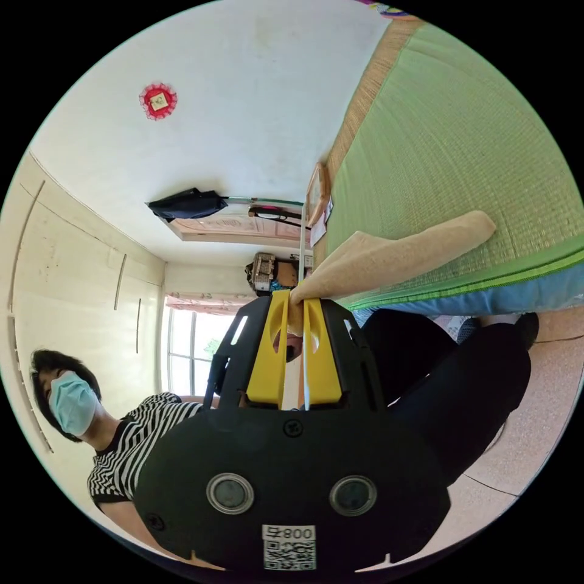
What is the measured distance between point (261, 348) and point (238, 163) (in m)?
1.35

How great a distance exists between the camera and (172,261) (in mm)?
2898

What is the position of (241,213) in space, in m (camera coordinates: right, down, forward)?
(-0.521, -0.863, 1.601)

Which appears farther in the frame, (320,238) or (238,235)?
(238,235)

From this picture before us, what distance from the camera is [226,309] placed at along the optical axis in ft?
9.73

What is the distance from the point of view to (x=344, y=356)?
73 mm

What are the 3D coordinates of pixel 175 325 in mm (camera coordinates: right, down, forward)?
(-2417, 612, 3011)

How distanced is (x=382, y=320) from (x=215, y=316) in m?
3.18

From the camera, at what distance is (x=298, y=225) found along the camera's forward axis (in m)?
1.56

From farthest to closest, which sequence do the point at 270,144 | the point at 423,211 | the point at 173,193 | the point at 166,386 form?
1. the point at 166,386
2. the point at 173,193
3. the point at 270,144
4. the point at 423,211

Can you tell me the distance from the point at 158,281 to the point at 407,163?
384.3 cm

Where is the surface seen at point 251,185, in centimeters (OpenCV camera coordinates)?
(-32.9, -90.4, 119.1)

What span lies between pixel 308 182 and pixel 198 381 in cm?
381.5

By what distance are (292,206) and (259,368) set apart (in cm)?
159.9

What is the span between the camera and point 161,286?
9.400 feet

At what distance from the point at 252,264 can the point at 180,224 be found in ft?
4.10

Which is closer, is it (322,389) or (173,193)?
(322,389)

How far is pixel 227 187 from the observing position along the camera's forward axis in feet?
3.90

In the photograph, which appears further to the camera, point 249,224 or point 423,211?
point 249,224

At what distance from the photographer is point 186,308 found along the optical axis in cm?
288.2

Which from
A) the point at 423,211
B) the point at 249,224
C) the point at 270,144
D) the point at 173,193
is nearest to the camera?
the point at 423,211

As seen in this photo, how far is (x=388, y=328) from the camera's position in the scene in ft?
1.25

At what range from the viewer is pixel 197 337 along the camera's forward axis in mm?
3027
